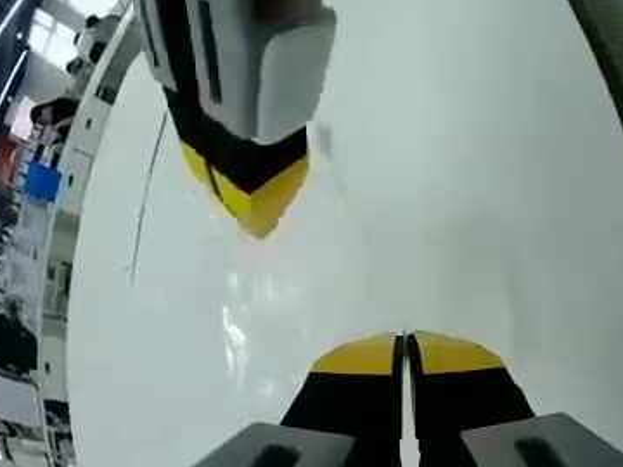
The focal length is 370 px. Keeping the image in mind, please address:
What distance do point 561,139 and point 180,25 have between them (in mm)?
186

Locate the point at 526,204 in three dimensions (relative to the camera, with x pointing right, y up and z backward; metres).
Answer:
(0.110, 0.012, -0.165)

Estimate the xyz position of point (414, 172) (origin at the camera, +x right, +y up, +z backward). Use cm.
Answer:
(6.4, 3.8, -21.8)

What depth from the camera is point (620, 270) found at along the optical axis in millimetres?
125

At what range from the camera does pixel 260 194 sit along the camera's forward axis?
10.9 centimetres

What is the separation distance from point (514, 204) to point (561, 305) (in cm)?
6.0

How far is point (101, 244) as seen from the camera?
68.9cm

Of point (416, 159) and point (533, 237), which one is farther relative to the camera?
point (416, 159)

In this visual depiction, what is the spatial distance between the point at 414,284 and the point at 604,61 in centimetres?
18.2

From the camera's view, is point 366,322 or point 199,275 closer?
point 366,322

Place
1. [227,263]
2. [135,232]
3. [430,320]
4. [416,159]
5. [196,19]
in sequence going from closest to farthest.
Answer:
[196,19]
[430,320]
[416,159]
[227,263]
[135,232]

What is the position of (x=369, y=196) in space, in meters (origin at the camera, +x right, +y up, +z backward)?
(0.038, 0.025, -0.239)

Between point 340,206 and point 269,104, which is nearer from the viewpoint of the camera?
point 269,104

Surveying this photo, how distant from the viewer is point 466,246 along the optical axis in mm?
185

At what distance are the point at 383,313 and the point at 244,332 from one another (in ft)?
0.444

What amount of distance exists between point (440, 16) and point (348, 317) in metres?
0.230

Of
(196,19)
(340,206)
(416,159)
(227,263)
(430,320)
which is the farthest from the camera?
(227,263)

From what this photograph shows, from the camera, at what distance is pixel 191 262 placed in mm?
384

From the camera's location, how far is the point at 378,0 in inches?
11.11

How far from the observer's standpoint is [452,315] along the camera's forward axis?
7.23 inches

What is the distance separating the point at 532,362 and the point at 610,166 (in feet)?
0.352

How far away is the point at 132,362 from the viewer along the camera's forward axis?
0.464m

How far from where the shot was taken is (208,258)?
360mm
